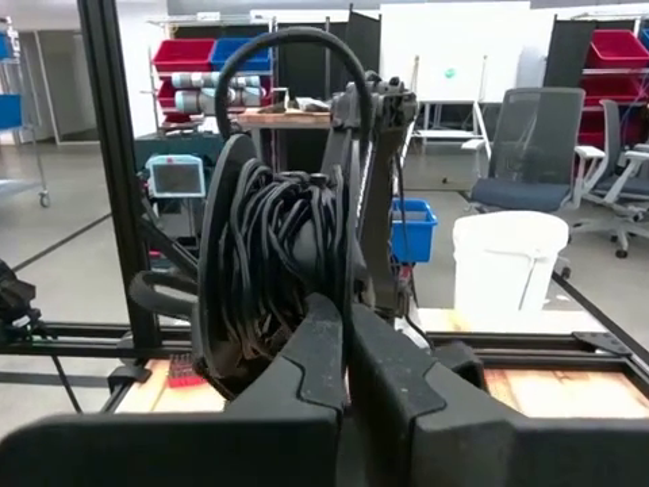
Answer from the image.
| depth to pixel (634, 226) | 333 centimeters |
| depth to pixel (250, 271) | 13 centimeters |
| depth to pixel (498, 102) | 465 centimeters |
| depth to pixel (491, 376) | 65 centimeters |
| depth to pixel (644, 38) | 399 centimeters |
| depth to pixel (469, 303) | 184 centimeters |
